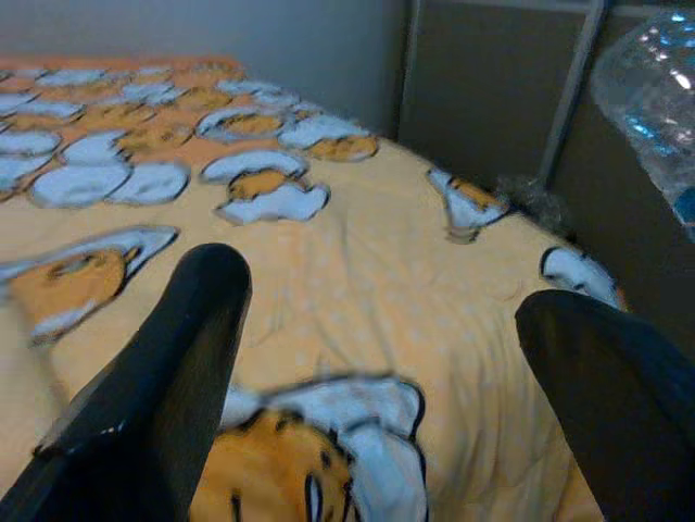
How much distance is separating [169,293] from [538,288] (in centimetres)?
41.4

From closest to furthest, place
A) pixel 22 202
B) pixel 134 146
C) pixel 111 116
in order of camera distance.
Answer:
1. pixel 22 202
2. pixel 134 146
3. pixel 111 116

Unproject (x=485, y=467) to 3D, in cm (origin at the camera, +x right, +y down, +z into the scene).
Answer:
(10.5, 16.2, 35.0)

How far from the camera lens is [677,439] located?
0.06 metres

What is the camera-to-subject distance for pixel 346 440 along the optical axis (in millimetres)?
297

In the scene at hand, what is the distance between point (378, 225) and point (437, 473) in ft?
0.83

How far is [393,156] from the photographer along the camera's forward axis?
67.2 cm

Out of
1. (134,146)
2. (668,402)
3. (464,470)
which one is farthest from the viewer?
(134,146)

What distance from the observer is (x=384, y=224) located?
19.16 inches

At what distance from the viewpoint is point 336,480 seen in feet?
0.92

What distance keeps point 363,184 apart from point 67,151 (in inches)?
16.46

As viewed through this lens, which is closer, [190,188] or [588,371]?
[588,371]

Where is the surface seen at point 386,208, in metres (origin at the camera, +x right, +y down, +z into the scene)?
(0.039, -0.062, 0.520)

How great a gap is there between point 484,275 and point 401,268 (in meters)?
0.08

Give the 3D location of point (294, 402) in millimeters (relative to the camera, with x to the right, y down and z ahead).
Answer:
(-39, 96, 304)

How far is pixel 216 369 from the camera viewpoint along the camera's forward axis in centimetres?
8.4

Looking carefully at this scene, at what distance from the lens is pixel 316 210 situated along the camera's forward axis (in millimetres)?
495

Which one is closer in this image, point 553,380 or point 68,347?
point 553,380

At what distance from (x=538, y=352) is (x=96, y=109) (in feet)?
3.00

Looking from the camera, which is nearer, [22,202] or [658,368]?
[658,368]

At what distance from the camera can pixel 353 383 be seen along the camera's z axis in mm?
329

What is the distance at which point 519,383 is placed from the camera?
1.218 ft

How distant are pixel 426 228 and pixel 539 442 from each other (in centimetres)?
23.3
